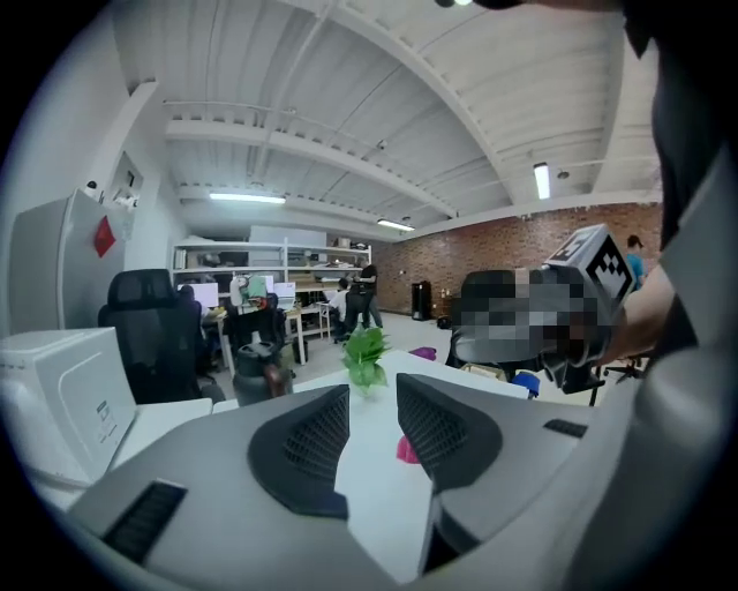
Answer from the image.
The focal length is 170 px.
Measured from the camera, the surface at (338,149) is 6.5 feet away.
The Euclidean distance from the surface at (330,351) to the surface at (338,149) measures 10.0 feet.
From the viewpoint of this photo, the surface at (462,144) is 5.9 feet away.
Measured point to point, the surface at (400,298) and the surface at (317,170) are 14.3 feet apart.
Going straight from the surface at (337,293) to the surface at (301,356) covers 4.0 feet.
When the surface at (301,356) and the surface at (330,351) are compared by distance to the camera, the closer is the surface at (301,356).
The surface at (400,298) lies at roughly 18.8 feet from the camera.
